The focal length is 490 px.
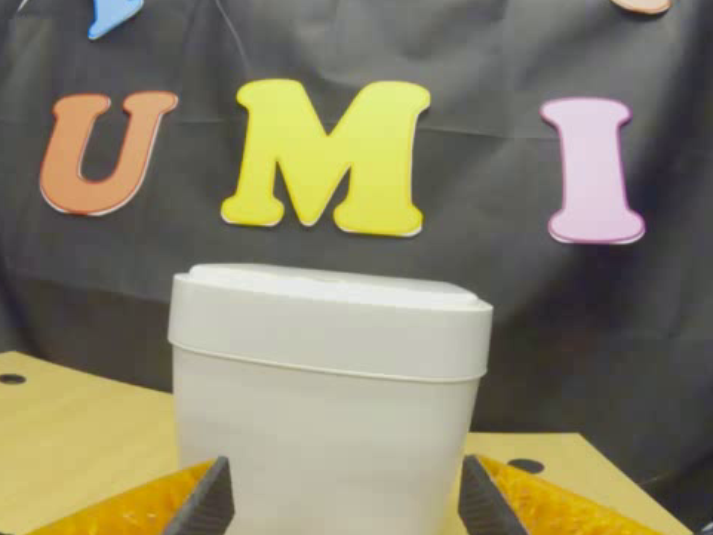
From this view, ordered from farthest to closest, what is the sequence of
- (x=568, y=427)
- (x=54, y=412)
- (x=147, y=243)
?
1. (x=147, y=243)
2. (x=568, y=427)
3. (x=54, y=412)

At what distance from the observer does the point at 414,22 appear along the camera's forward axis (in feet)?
2.537

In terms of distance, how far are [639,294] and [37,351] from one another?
3.788 feet

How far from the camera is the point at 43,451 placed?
1.501 ft

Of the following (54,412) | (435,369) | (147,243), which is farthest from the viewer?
(147,243)

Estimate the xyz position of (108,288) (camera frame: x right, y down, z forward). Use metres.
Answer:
(-0.454, 0.045, 0.782)

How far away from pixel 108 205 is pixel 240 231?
279 millimetres

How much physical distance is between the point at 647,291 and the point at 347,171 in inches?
21.89

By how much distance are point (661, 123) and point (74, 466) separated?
1061 mm

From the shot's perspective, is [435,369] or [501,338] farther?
[501,338]

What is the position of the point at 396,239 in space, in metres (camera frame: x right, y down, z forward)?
(0.065, -0.051, 0.757)

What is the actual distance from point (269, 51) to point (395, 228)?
1.504ft

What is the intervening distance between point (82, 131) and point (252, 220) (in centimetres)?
45.5

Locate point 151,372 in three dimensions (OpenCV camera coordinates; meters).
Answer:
(-0.371, 0.218, 0.782)

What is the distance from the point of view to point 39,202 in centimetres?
80.4

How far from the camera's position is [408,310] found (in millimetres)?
252

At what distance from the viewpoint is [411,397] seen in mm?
255

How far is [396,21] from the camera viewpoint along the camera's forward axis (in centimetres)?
77.9

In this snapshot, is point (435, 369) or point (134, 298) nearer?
point (435, 369)

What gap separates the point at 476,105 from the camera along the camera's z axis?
29.46 inches

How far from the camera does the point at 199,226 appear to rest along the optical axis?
791 millimetres

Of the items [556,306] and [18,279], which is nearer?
[556,306]

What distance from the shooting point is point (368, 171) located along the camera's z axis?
764 millimetres
